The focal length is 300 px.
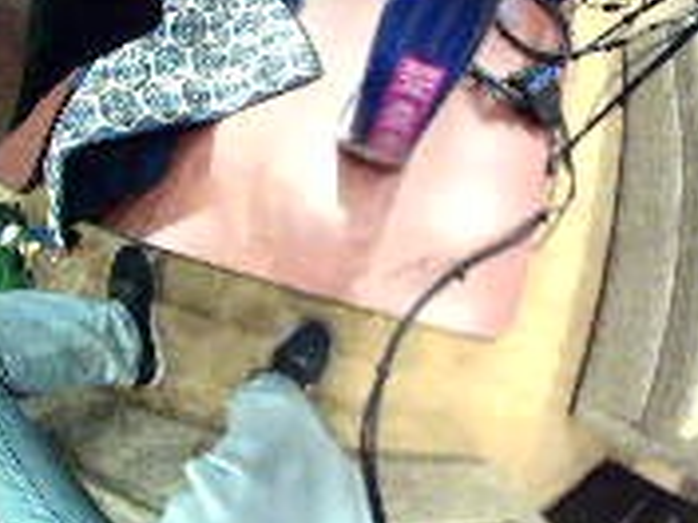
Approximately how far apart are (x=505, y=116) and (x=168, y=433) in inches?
38.94

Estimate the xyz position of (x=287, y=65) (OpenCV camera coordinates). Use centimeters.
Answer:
(-7.1, -21.3, 28.9)

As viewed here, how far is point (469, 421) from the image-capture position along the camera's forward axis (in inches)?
30.58

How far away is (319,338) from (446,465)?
0.544 m

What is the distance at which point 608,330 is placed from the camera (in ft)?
2.517

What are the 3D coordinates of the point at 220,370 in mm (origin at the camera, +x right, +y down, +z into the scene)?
(-342, 282, 731)

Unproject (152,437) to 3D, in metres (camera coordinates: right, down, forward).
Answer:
(-0.522, 0.450, 0.623)

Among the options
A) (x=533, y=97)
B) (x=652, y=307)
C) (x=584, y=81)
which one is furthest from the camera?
(x=584, y=81)

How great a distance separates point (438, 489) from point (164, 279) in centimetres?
90.1

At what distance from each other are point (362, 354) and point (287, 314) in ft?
0.696

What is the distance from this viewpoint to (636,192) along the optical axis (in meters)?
0.752

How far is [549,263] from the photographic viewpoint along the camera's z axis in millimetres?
810

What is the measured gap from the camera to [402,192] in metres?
0.310

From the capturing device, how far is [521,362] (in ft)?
2.585

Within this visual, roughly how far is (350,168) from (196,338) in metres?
0.662

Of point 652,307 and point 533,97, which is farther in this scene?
point 652,307

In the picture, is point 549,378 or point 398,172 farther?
point 549,378

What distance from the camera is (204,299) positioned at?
74.4 cm

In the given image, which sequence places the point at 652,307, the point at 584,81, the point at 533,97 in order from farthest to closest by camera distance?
the point at 584,81, the point at 652,307, the point at 533,97

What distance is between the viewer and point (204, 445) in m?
0.651

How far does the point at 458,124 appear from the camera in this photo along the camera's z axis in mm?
315

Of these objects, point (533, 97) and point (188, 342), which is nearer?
point (533, 97)

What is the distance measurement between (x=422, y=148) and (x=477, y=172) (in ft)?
0.227
